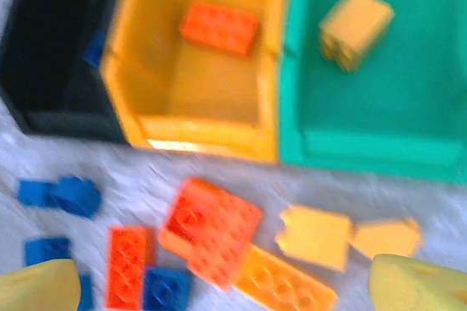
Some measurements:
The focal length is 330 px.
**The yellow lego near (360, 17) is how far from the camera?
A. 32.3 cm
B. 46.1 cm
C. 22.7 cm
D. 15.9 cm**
C

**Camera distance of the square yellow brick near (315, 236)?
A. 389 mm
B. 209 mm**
B

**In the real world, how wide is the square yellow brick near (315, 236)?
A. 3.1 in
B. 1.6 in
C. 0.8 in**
B

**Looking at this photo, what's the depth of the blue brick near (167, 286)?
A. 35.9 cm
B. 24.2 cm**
B

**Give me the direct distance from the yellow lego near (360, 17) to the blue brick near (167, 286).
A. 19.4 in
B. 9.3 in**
B

